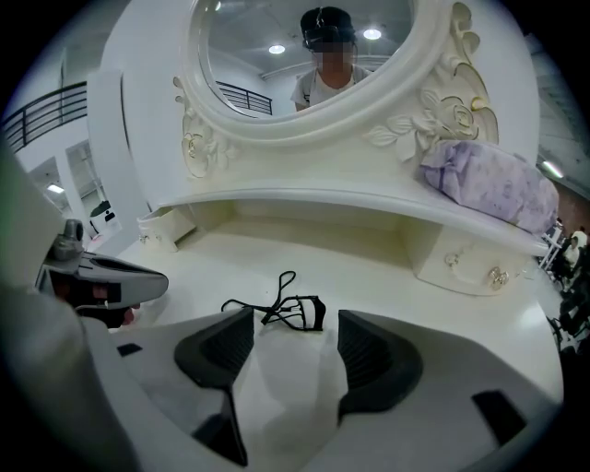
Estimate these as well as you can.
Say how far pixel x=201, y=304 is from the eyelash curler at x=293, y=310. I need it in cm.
Approx. 10.3 cm.
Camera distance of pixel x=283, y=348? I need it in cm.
Approx. 9.4 cm.
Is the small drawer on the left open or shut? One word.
Open
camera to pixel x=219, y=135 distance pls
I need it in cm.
Approx. 23.5 cm.
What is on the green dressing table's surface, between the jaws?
The table is white, not green; a small black looped object is there.
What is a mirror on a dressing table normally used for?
It lets a person see themselves while grooming or putting on makeup.
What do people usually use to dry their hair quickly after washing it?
A towel or a hair dryer
